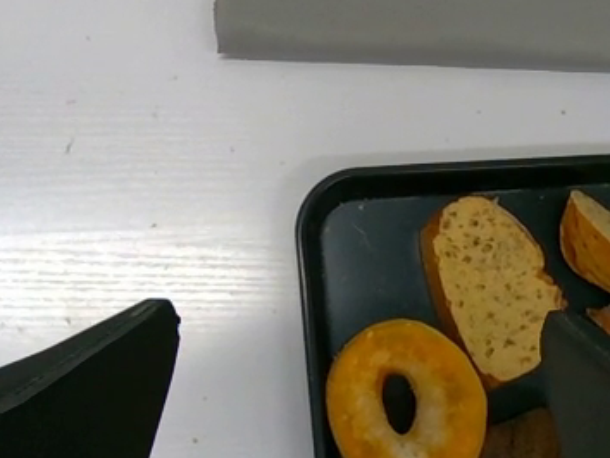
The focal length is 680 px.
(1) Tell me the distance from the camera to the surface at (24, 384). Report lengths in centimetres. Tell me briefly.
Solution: 9.8 centimeters.
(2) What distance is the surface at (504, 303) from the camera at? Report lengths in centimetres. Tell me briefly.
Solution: Roughly 38.8 centimeters from the viewpoint.
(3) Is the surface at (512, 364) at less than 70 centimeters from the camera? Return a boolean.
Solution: true
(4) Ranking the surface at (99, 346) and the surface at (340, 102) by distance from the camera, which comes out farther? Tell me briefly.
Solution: It's the surface at (340, 102).
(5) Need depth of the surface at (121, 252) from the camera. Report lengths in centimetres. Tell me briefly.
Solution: About 39.7 centimeters.
